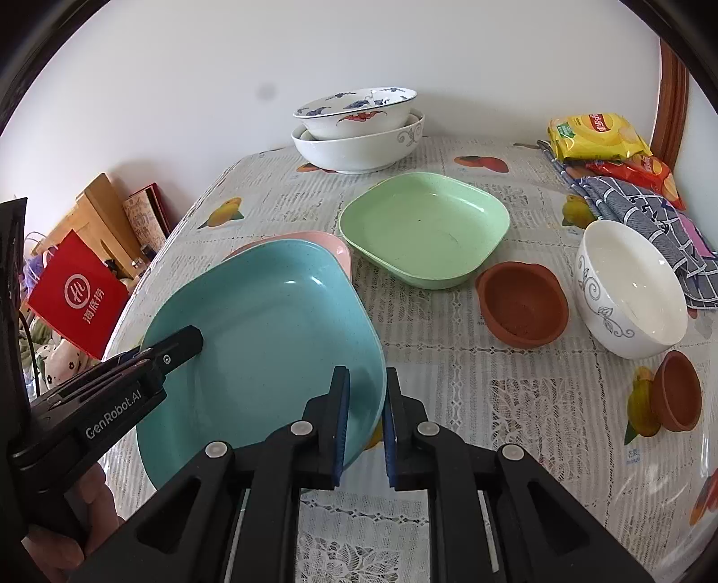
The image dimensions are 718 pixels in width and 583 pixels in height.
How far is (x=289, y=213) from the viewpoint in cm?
32.2

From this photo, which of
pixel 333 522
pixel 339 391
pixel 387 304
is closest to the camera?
pixel 339 391

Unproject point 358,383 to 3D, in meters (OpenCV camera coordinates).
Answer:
(-0.003, 0.034, 0.117)

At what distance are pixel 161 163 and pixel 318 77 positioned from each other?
47.2 centimetres

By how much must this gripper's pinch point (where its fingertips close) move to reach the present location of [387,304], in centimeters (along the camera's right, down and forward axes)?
(1.7, -3.8, 9.5)

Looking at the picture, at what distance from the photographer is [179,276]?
29.3cm

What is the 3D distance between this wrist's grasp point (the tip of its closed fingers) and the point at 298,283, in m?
0.073

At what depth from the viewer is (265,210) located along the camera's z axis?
33.9 centimetres

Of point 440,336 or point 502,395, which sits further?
point 440,336

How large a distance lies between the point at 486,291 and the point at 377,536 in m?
0.178

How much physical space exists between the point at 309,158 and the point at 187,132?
1.343 feet

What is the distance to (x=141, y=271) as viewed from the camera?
1.839ft

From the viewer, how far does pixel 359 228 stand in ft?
0.885

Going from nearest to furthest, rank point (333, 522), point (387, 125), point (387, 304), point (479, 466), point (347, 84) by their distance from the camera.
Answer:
point (479, 466) → point (333, 522) → point (387, 304) → point (387, 125) → point (347, 84)

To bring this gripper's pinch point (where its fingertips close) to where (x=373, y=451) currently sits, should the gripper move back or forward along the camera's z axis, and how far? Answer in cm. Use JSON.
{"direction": "forward", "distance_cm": 2.9}

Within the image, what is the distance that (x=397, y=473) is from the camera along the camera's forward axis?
64 millimetres

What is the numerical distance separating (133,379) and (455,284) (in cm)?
21.1

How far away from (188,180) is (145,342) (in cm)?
62.7

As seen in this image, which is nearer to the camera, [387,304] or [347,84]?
[387,304]

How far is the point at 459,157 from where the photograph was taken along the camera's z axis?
361 millimetres

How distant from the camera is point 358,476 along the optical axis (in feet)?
0.488

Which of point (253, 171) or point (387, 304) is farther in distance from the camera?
point (253, 171)

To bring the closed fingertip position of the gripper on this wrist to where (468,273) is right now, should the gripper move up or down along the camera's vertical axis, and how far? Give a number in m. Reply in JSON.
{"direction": "up", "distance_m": 0.060}

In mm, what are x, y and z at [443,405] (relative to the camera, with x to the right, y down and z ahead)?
(52, 66, 170)

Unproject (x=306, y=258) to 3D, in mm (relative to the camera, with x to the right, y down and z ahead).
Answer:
(-34, -28, 157)

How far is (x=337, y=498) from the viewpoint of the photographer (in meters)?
0.141

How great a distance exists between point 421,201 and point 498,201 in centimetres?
8.8
